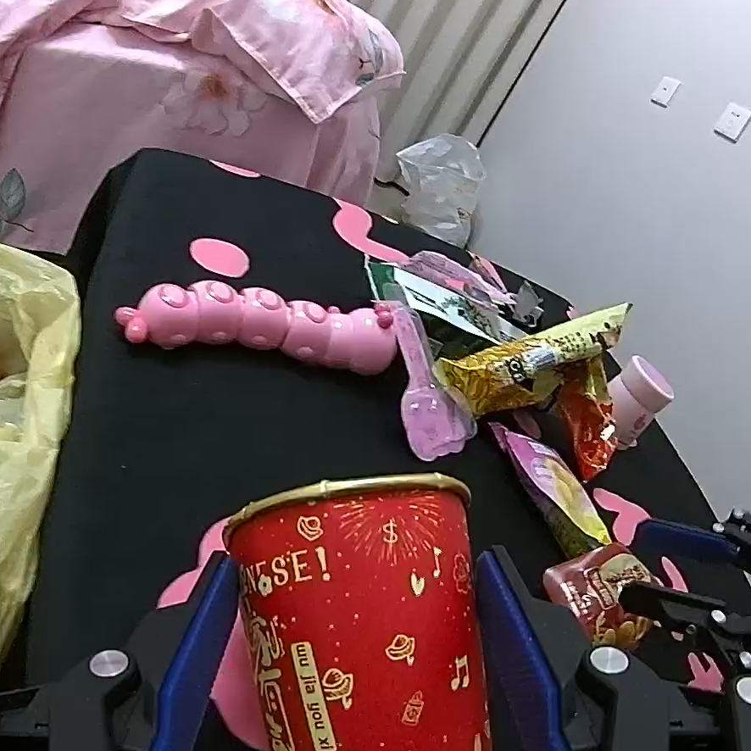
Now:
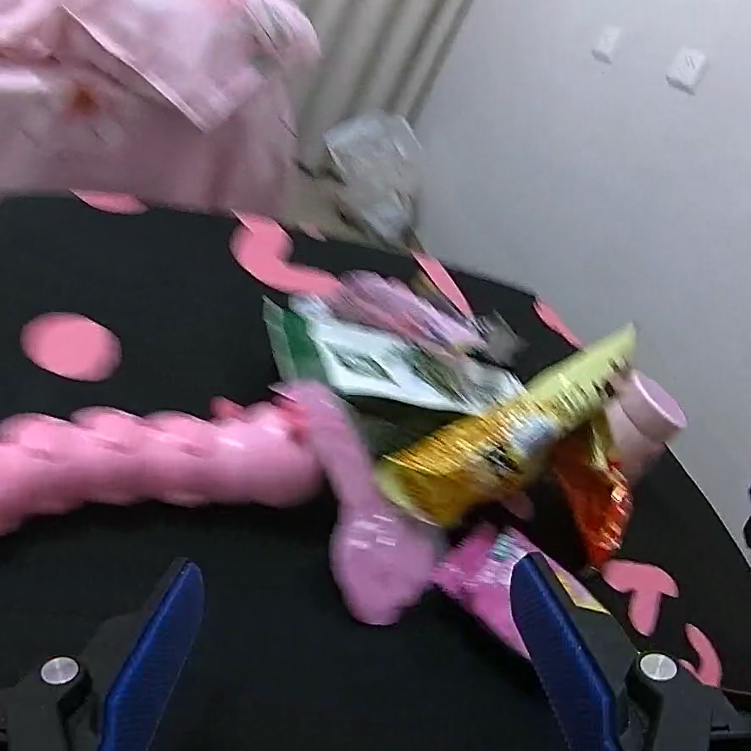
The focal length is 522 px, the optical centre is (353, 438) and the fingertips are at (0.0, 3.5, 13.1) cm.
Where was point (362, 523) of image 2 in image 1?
[421, 390]
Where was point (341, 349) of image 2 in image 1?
[411, 289]
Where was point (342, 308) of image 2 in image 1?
[411, 268]
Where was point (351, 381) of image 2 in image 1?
[418, 306]
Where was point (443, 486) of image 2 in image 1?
[476, 382]
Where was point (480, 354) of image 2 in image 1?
[509, 310]
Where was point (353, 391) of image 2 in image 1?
[421, 310]
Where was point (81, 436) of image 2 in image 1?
[239, 296]
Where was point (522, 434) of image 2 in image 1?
[533, 354]
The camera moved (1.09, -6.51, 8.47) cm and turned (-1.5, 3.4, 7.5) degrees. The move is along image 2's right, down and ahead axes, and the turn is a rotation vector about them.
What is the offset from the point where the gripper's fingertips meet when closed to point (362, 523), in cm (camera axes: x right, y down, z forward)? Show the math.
In image 1: (421, 390)
Lens distortion: small
With the camera's turn undone = (421, 390) rotated by (1.5, -3.4, -7.5) degrees = (382, 370)
Disparity in y = 370 - 523 = -153 px
Pixels from centre = 370 - 438 = -68 px
Depth = (focal length * move down - pixels from centre * move ahead) / disparity = (522 * (-6.51) - (-68) * 8.47) / (-153) = (-3398.22 - (-575.96)) / (-153) = -2822.26 / (-153) = 18.4 cm
Right of the camera = (x - centre x) * depth / focal length = (362 - 353) * 18.4 / 522 = 0.3 cm
Down from the camera = (y - centre y) * depth / focal length = (523 - 438) * 18.4 / 522 = 3.0 cm
Offset = (right, down, depth) - fingertips = (0.3, 3.0, 18.4) - (0.0, 3.5, 13.1) = (0.3, -0.5, 5.3) cm
Would closing now pinch that exact spot? no
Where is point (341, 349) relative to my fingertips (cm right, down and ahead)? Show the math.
In image 1: (411, 289)
Lens distortion: too large to triangulate
Depth by eye ~ 23.1 cm
Right of the camera = (x - centre x) * depth / focal length = (341 - 353) * 23.1 / 522 = -0.5 cm
Down from the camera = (y - centre y) * depth / focal length = (349 - 438) * 23.1 / 522 = -3.9 cm
Offset = (right, down, depth) - fingertips = (-0.5, -3.9, 23.1) - (0.0, 3.5, 13.1) = (-0.5, -7.4, 10.0) cm
Would closing now pinch that exact spot? no
